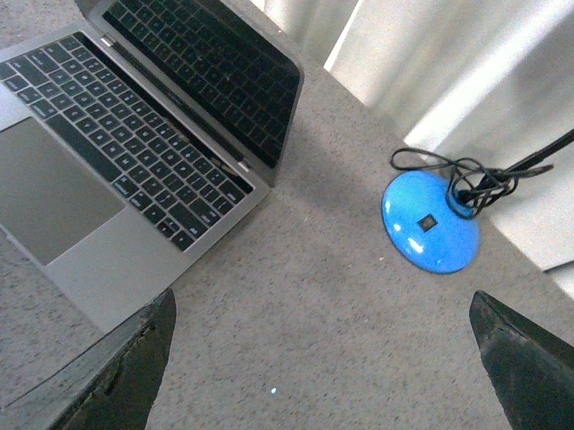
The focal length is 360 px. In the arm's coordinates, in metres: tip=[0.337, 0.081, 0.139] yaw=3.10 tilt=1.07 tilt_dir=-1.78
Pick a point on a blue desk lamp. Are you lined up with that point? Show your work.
Blue desk lamp: pixel (431, 210)
Going straight down, the gripper lands at: (211, 381)
Offset right in the image ~ 0.233 m
Offset up in the image ~ 0.190 m
Image right, in the arm's axes = (cos(yaw), sin(yaw)) = (cos(3.10), sin(3.10)) = (-0.999, 0.042)
Image up, in the arm's axes = (-sin(yaw), cos(yaw)) = (-0.042, -0.999)
Move = offset right * image right + offset up * image up = 0.233 * (-0.999, 0.042) + 0.190 * (-0.042, -0.999) = (-0.241, -0.180) m
Target = tip + move = (0.337, 0.081) + (-0.241, -0.180) = (0.096, -0.099) m
Distance to move = sqrt((-0.241)**2 + (-0.180)**2) = 0.301 m
Lined up (within 0.02 m)? 0.301 >= 0.02, so no
